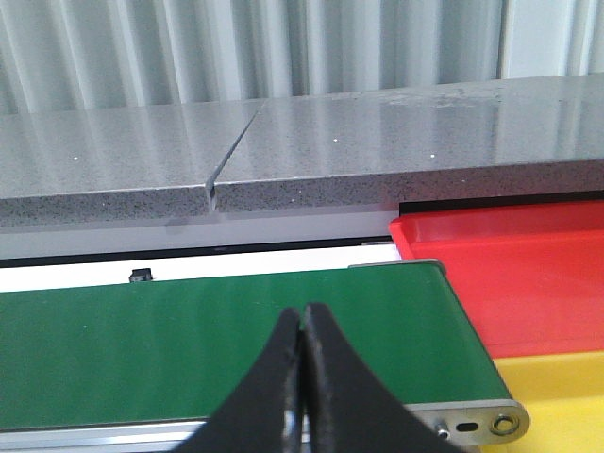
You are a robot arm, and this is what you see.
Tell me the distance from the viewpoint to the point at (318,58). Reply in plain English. The distance between the lens and the point at (318,58) is 109.8 centimeters.
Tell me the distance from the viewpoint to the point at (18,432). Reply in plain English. The distance between the lens and the point at (18,432) is 25.9 centimeters.
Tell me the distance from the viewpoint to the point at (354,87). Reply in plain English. The distance between the lens and the point at (354,87) is 113.6 centimeters.
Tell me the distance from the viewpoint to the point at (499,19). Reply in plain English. The distance between the lens and the point at (499,19) is 104.7 centimeters.
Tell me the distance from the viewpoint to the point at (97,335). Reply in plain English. The distance between the lens and the point at (97,335) is 33.1 centimeters.
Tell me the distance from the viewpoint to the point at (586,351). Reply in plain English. The distance between the lens and the point at (586,351) is 33.2 centimeters.
